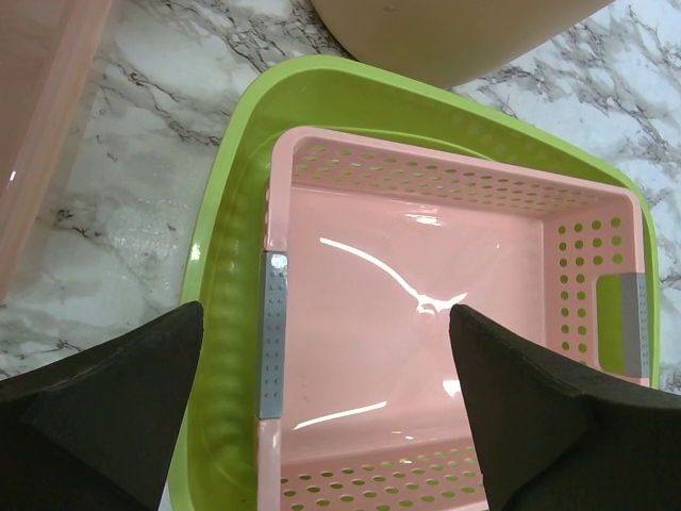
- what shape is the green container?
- it's roughly a rectangle with rounded corners.
- Tell me if the pink perforated basket near [426, 319] is nearer to the camera than 10 centimetres. Yes or no?
- No
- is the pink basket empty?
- yes, it's empty
- Is the point at [416, 65] more in the foreground than the point at [144, 151]? Yes or no?
- No
- Would you say the point at [411, 383] is behind the point at [318, 153], depth-wise, from the camera's view? Yes or no?
- Yes
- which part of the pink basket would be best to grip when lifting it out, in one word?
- handle
- Can you measure the point at [411, 383] to the pink perforated basket near [426, 319], in cm? Round it.
- ~5 centimetres
